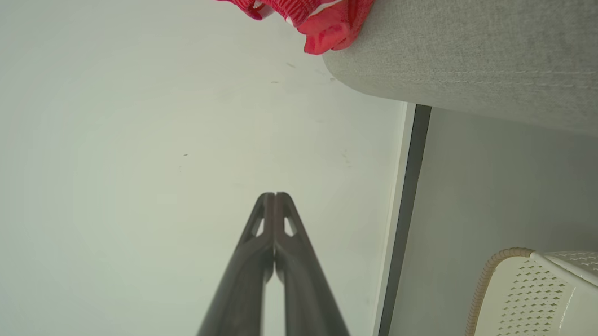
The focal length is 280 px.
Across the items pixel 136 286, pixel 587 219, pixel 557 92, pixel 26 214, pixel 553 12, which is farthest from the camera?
pixel 136 286

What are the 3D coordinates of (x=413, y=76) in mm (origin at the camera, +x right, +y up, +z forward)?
(100, 80, 251)

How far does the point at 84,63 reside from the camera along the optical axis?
1.717 ft

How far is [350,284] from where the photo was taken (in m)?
0.841

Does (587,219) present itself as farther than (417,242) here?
No

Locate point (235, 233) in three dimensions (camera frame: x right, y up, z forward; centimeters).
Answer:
(-17.1, -17.4, 71.2)

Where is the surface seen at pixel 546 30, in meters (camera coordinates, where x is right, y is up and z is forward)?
(0.114, 0.063, 0.129)

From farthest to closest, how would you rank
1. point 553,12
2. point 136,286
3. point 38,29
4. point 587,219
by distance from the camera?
1. point 136,286
2. point 38,29
3. point 587,219
4. point 553,12

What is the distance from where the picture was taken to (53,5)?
481mm

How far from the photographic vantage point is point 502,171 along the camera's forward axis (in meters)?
0.512

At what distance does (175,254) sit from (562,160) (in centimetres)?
82.2

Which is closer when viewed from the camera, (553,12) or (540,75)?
(553,12)

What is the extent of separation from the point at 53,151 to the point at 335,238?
71.7cm

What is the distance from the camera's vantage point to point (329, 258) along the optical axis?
2.593 ft

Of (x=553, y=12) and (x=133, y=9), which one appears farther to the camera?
(x=133, y=9)

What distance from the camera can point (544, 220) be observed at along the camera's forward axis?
43.7 cm

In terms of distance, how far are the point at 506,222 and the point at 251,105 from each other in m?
0.555

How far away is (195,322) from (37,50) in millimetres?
786

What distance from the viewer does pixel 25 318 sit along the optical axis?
2.204 feet

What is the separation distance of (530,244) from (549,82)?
443mm

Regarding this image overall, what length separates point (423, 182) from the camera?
0.726 meters

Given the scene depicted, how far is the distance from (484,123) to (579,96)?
0.468 meters

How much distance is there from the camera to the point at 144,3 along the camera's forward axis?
20.23 inches
